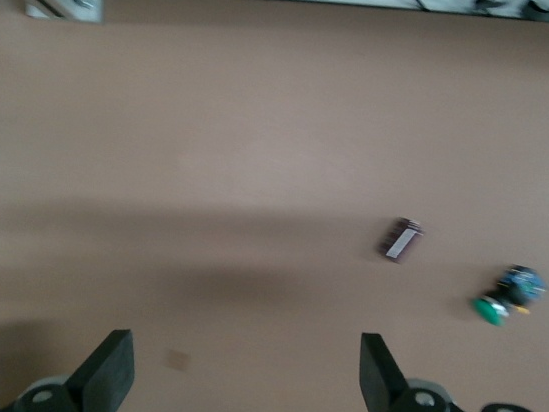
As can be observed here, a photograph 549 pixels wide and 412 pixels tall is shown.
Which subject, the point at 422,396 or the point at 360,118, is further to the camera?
the point at 360,118

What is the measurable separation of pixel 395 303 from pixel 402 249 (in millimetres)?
75

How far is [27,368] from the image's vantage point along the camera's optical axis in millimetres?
488

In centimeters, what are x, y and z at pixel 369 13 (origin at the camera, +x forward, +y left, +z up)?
(47.4, -11.8, 23.9)

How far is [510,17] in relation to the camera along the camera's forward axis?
47.6 centimetres

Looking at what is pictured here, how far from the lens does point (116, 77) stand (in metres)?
0.47

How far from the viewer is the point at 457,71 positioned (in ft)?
1.57

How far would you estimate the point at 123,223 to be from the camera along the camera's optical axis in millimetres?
481

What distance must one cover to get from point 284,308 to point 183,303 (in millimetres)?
127

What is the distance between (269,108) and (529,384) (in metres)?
0.49

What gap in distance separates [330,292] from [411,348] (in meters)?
0.13

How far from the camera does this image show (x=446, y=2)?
0.47 metres

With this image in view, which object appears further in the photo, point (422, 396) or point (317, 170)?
point (317, 170)

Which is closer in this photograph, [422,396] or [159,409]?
[422,396]

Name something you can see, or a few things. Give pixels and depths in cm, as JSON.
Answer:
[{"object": "small purple block", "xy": [401, 238], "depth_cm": 46.7}, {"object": "green-capped switch", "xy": [510, 294], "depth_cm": 47.1}]

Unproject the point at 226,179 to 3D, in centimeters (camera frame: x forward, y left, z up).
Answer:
(48.0, 5.9, 3.3)

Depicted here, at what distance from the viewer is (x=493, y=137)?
483 millimetres

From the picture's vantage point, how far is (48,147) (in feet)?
1.56
